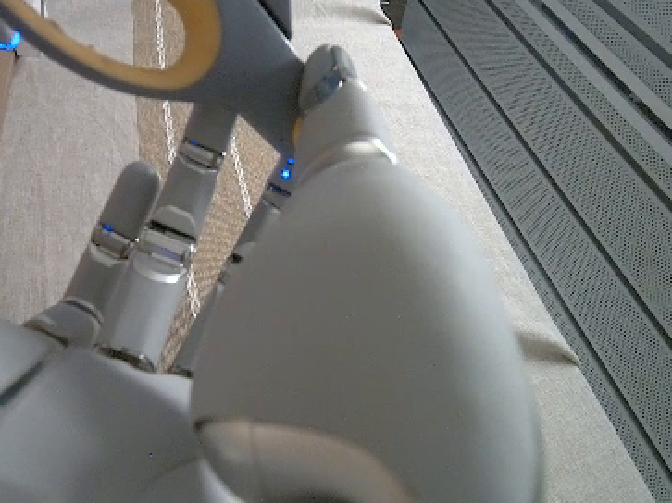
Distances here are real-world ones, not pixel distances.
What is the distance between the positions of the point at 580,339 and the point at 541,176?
0.492m

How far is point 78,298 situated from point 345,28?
1015 millimetres

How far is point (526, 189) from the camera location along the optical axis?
1.578 m

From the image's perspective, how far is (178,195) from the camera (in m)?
0.112

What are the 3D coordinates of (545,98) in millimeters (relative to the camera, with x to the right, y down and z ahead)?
(646, -448, 1530)

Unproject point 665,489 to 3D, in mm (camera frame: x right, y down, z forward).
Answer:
(825, 575, 1235)

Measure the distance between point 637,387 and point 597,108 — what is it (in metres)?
0.731

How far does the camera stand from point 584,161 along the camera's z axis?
1.420 meters

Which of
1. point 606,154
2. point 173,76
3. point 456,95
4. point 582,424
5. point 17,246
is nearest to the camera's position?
point 173,76

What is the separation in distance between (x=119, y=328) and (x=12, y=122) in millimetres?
714

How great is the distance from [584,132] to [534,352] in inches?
39.07

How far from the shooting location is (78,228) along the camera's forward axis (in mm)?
525

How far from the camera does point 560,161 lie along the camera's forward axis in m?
1.484

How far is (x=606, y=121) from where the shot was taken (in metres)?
1.375

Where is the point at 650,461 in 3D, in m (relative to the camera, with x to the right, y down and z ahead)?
(0.807, 0.521, 1.261)

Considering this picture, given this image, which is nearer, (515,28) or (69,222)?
(69,222)

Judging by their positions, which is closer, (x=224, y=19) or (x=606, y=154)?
(x=224, y=19)

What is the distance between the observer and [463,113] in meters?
1.832

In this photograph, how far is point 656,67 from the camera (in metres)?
1.274

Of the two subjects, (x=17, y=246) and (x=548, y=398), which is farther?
(x=548, y=398)

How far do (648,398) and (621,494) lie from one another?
32.59 inches

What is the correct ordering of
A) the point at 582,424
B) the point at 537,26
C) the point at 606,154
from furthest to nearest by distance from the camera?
the point at 537,26 → the point at 606,154 → the point at 582,424

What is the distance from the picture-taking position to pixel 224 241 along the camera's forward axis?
0.588m
